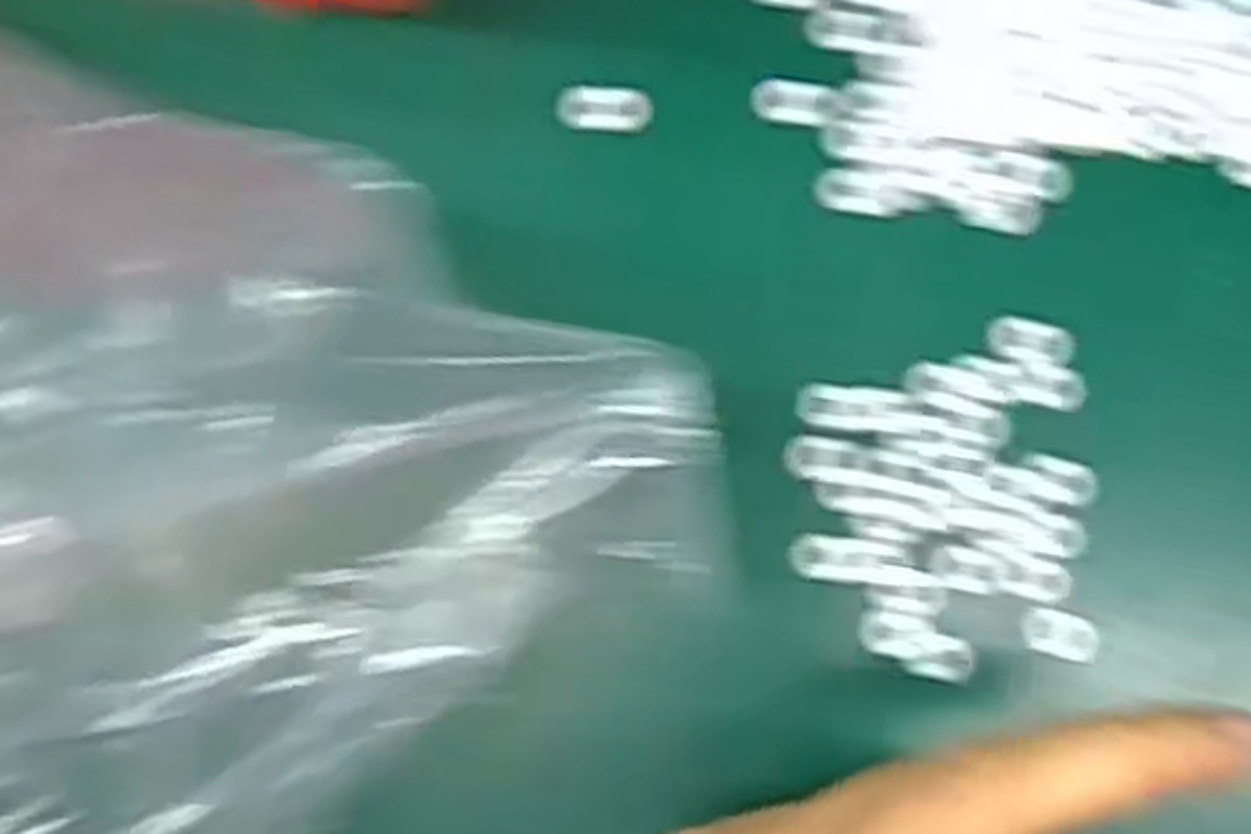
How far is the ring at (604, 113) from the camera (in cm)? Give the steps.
Opposite edges: (554, 107), (654, 114)
Physical span ≈ 2.4 cm
Span in the image = sqrt((654 - 554)^2 + (114 - 107)^2) = 100 px
Focal length ≈ 1460 px
Depth = focal length * physical span / span in the image = 1460 * 2.4 / 100 = 35.0 cm
